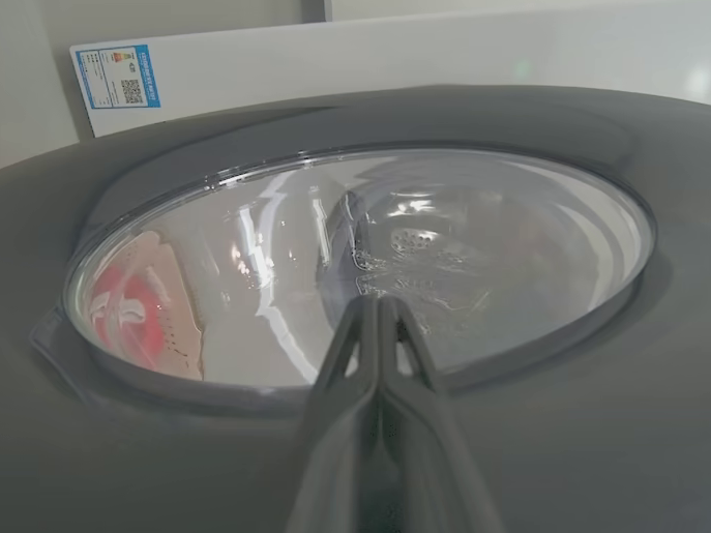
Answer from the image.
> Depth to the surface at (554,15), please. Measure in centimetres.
37.0 cm
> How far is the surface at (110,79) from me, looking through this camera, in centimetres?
54.4 cm
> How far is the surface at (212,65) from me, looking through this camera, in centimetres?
49.3 cm
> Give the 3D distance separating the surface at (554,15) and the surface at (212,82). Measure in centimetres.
32.6 cm
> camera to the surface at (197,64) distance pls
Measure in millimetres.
498 mm
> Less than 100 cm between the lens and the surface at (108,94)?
yes
